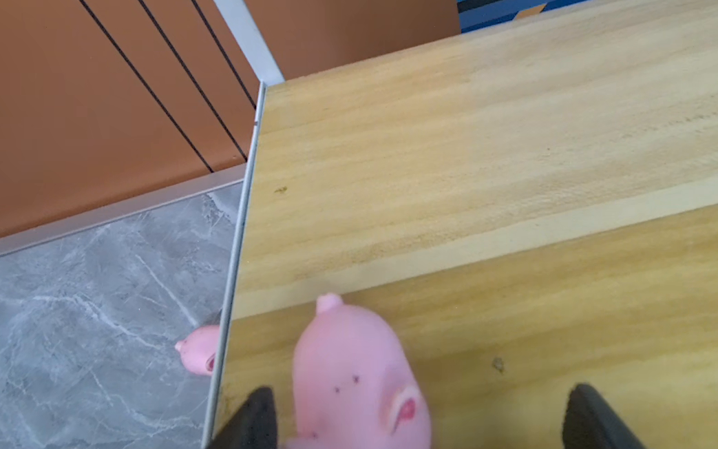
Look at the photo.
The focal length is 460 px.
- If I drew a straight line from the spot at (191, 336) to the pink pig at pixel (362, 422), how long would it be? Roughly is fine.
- 26 cm
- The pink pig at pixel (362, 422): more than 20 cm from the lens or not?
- No
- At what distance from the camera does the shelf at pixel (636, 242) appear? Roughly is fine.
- 13 cm
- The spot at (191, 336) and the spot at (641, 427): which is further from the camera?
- The spot at (191, 336)
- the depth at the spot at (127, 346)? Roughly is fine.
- 39 cm
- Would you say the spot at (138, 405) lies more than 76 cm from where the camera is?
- No
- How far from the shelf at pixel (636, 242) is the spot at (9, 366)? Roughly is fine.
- 45 cm
